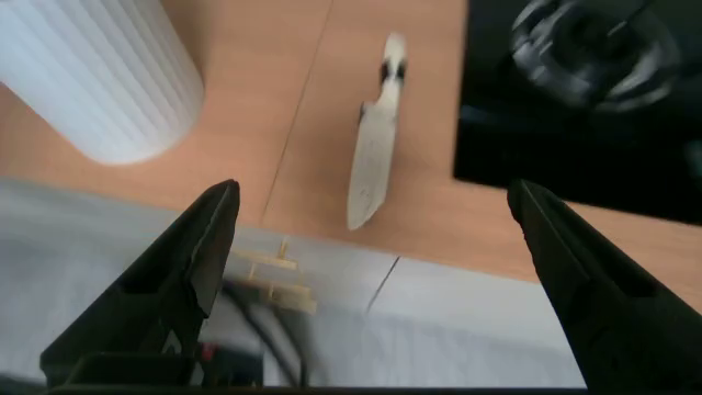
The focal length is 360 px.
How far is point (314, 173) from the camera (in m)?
0.399
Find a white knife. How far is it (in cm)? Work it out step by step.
Location: (374, 144)
Edge pixels: (359, 129), (393, 134)
Size in pixels = √((393 - 359)² + (134 - 129)²) = 34 px
Actual size ≈ 4.0 cm
Distance = focal length × actual size / size in pixels = 360 × 4.0 / 34 = 42.4 cm
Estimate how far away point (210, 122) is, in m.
0.420
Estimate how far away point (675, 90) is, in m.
0.473
